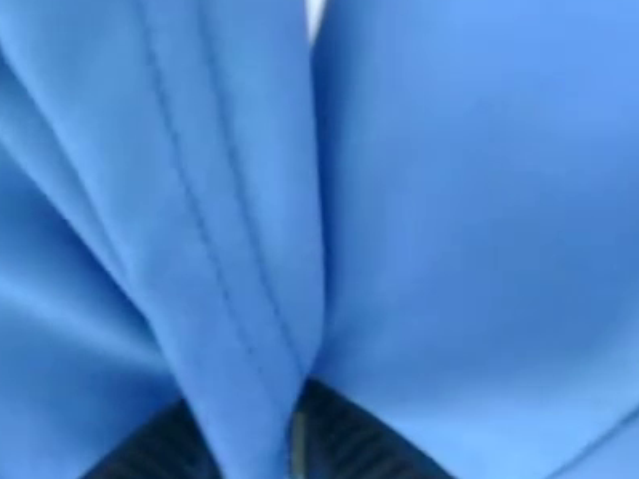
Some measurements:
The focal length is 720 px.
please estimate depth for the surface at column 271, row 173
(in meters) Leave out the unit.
0.104
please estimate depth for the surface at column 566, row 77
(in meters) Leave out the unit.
0.105
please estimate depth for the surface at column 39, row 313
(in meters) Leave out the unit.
0.108
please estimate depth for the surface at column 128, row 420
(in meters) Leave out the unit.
0.120
